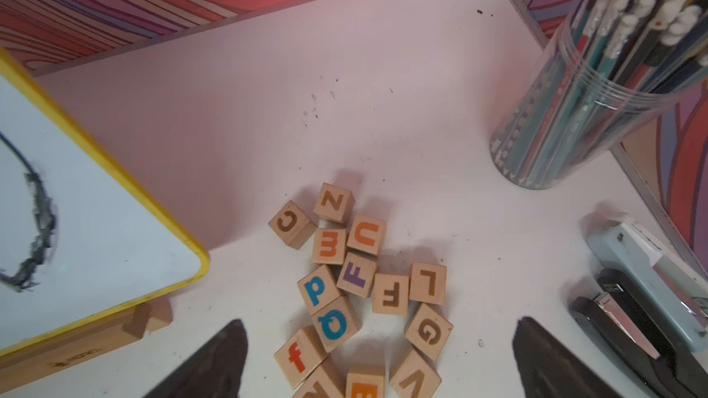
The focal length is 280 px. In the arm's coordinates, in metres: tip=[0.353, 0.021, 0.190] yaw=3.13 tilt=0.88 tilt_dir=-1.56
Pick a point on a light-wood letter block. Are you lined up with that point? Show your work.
Light-wood letter block: at (415, 380)
Spot straight below the gripper: (392, 317)
Gap right in the image ~ 0.018 m
Gap up in the image ~ -0.040 m
Image right, in the arm's axes = (cos(yaw), sin(yaw)) = (cos(3.13), sin(3.13)) = (-1.000, 0.012)
Image up, in the arm's axes = (-sin(yaw), cos(yaw)) = (-0.012, -1.000)
Move = gap right * image right + gap up * image up = 0.018 * (-1.000, 0.012) + (-0.040) * (-0.012, -1.000) = (-0.018, 0.040) m
New position = tip + move = (0.353, 0.021) + (-0.018, 0.040) = (0.335, 0.061) m
Distance to move = sqrt((-0.018)**2 + 0.040**2) = 0.044 m
Lined up (within 0.02 m)? 0.044 >= 0.02, so no
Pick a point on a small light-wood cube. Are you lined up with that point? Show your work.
Small light-wood cube: at (293, 226)
Spot straight below the gripper: (392, 317)
Gap right in the image ~ -0.093 m
Gap up in the image ~ 0.073 m
Image right, in the arm's axes = (cos(yaw), sin(yaw)) = (cos(3.13), sin(3.13)) = (-1.000, 0.012)
Image up, in the arm's axes = (-sin(yaw), cos(yaw)) = (-0.012, -1.000)
Move = gap right * image right + gap up * image up = -0.093 * (-1.000, 0.012) + 0.073 * (-0.012, -1.000) = (0.092, -0.074) m
New position = tip + move = (0.353, 0.021) + (0.092, -0.074) = (0.445, -0.053) m
Distance to move = sqrt(0.092**2 + (-0.074)**2) = 0.118 m
Lined up (within 0.02 m)? 0.118 >= 0.02, so no
